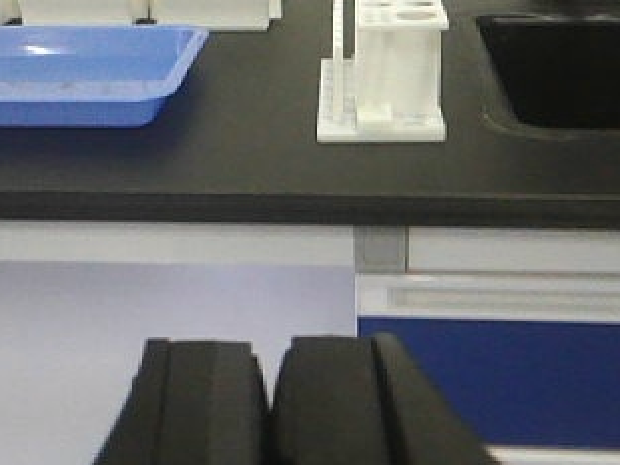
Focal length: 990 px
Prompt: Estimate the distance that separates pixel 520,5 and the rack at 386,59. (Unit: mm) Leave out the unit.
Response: 512

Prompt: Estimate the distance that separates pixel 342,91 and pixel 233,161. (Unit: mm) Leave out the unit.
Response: 142

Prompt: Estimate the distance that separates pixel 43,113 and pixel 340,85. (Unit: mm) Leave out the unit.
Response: 247

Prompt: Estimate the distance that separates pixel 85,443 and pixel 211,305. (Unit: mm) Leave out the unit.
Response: 257

